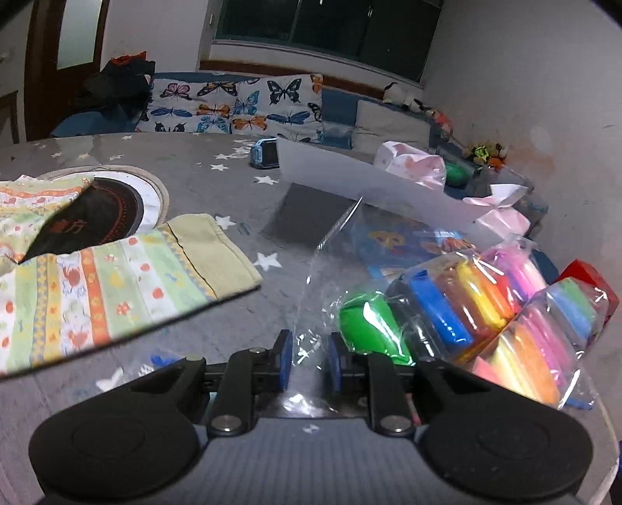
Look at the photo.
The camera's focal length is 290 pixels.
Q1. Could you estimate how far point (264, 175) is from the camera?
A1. Maybe 36.9 centimeters.

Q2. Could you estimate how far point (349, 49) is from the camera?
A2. Maybe 208.5 centimeters.

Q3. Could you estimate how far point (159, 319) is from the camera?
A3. Maybe 16.2 centimeters.

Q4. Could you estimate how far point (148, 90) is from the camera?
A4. Maybe 130.7 centimeters.

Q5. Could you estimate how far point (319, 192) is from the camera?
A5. Maybe 35.3 centimeters.

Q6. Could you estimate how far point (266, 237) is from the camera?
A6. Maybe 26.1 centimeters.

